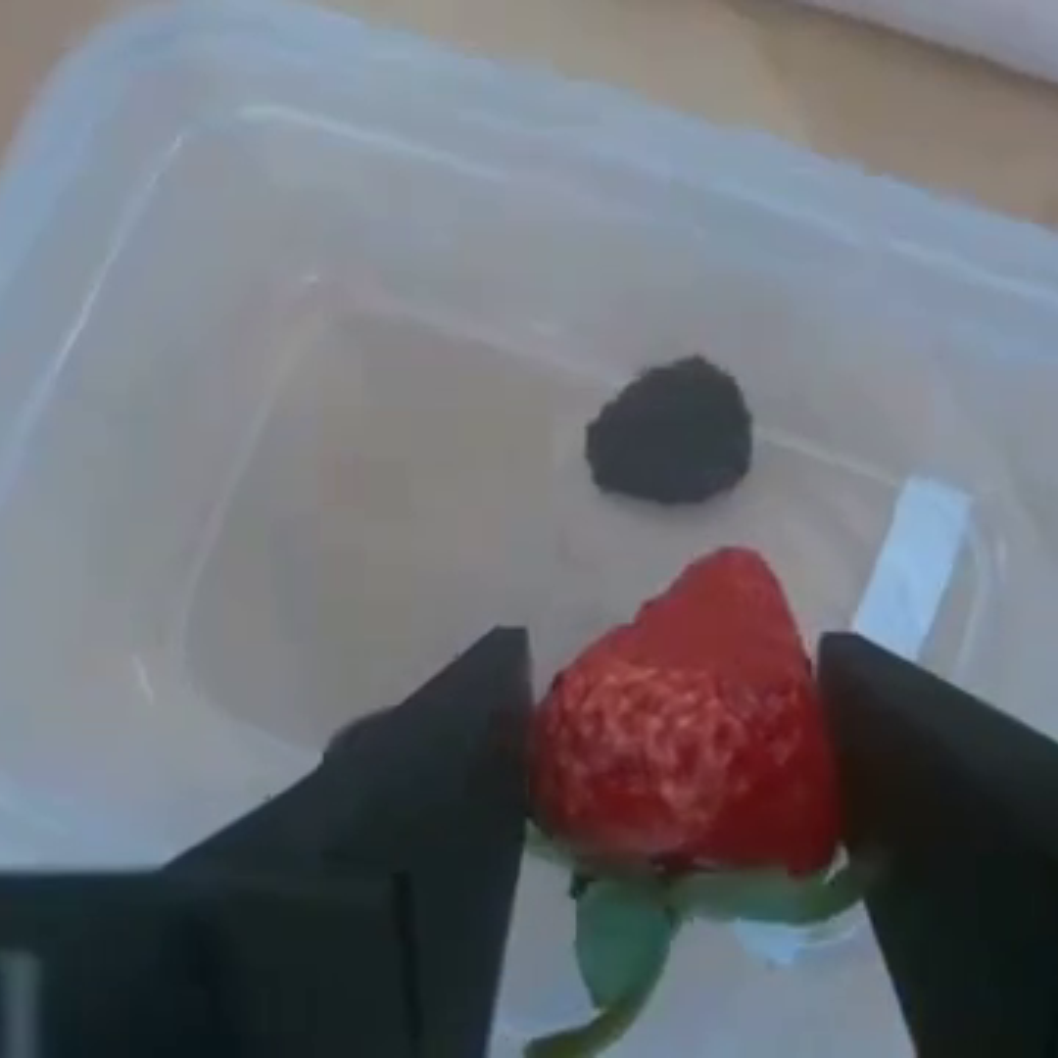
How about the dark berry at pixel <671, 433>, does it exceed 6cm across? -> No.
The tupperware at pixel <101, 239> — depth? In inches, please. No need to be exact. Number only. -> 5
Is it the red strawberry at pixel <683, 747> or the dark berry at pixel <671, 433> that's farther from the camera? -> dark berry
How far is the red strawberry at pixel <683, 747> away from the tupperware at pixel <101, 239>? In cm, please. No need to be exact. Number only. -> 11
